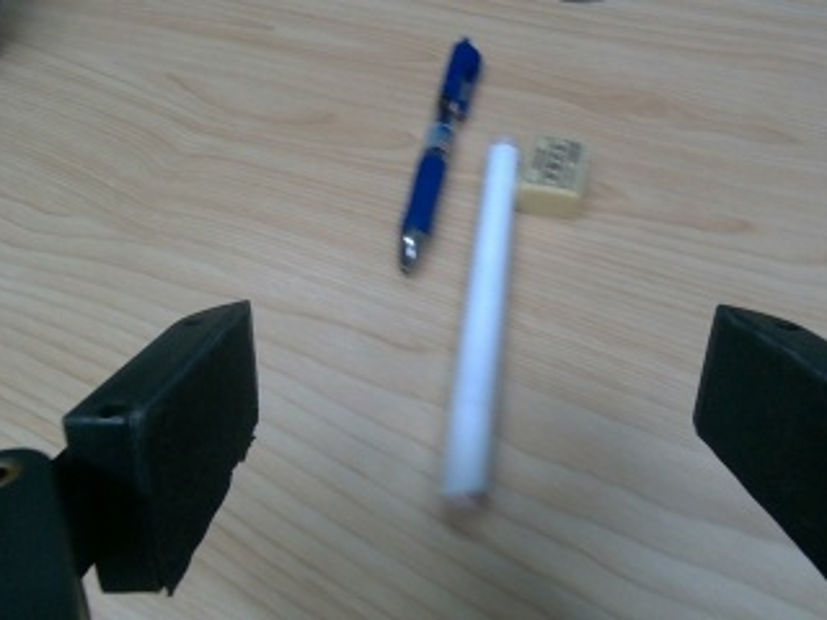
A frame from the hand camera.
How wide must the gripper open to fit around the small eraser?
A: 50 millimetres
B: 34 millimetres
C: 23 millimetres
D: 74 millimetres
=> C
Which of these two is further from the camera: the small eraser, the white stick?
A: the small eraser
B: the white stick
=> A
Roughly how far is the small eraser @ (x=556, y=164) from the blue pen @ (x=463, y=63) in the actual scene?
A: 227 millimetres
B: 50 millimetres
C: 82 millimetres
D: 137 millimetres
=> C
